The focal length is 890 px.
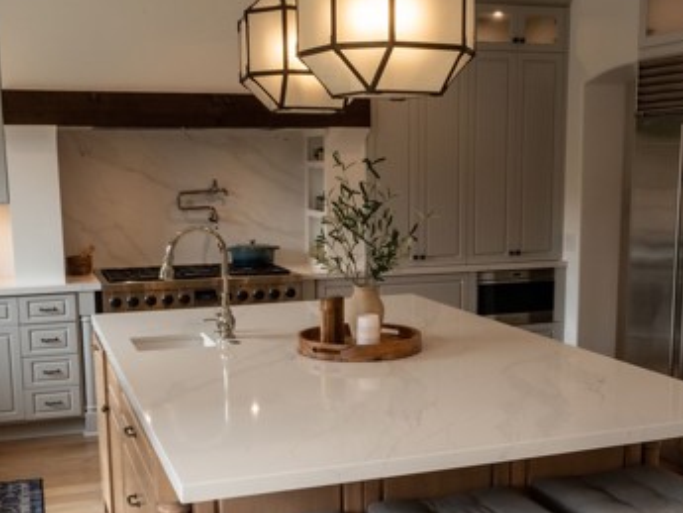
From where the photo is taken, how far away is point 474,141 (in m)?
5.73

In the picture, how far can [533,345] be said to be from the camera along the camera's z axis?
3.13 metres

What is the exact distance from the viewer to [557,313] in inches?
236

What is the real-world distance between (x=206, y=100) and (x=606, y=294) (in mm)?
2938

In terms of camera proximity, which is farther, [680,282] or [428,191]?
[428,191]

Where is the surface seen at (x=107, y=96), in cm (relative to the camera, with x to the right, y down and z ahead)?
(-124, -85, 482)

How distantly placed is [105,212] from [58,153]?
472 mm

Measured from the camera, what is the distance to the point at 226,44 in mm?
5254

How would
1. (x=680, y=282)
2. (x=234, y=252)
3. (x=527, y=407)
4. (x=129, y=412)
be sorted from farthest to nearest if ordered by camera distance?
(x=234, y=252), (x=680, y=282), (x=129, y=412), (x=527, y=407)

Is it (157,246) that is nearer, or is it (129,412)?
(129,412)

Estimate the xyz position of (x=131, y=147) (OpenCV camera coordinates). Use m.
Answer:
(-1.28, -0.66, 5.54)

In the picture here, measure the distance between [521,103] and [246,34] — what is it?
3.39 m

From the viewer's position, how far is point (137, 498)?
275 cm

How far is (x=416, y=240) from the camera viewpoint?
558 centimetres

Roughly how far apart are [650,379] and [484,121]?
11.0 ft

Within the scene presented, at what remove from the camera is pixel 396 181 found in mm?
5586

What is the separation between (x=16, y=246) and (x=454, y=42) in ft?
11.9

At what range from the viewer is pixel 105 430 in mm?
3644

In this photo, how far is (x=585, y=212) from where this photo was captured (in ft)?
19.1

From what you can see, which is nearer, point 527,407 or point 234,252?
point 527,407

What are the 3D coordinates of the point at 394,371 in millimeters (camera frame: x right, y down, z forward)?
(167, 359, 2759)

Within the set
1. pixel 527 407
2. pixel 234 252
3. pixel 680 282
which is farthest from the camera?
pixel 234 252

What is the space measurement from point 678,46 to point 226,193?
281 centimetres
